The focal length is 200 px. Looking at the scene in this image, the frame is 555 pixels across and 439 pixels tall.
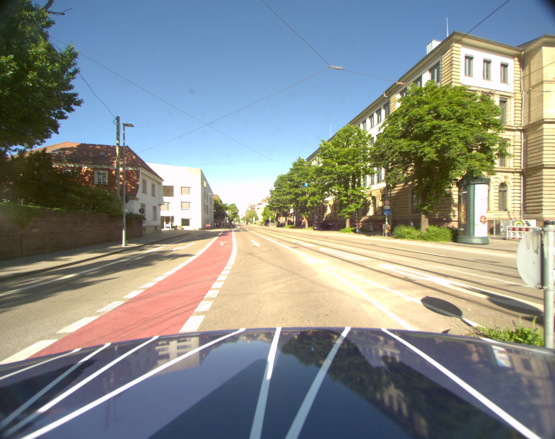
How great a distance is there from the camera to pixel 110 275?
727 centimetres

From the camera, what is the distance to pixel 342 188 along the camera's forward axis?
1060 inches

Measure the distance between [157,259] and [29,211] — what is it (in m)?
6.48

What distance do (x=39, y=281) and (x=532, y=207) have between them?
3714 centimetres

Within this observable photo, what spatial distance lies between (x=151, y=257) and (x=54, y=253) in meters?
5.63

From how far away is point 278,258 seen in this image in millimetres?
9612

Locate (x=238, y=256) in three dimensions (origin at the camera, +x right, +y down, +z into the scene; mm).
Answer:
(-1978, 1907, 10341)

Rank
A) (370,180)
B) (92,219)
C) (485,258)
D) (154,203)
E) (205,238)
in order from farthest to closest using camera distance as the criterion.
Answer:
(370,180), (154,203), (205,238), (92,219), (485,258)

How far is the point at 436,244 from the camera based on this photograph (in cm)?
1491

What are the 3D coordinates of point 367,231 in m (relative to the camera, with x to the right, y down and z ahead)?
(12.54, 1.72, 28.13)

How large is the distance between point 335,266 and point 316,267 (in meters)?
0.74

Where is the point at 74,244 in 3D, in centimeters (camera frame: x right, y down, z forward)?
(-1279, 157, 1297)

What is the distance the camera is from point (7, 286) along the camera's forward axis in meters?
6.46

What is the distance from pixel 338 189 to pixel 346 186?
8.55 feet

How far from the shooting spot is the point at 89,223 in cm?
1433

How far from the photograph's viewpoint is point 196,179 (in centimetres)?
4578

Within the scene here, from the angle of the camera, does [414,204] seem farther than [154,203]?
No

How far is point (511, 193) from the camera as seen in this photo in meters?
21.8

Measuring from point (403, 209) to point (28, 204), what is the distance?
33.4m

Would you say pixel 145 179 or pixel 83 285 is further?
pixel 145 179

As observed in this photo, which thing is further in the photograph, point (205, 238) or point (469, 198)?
point (205, 238)

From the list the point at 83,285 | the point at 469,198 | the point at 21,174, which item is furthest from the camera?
the point at 469,198

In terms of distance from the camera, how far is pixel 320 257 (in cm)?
953
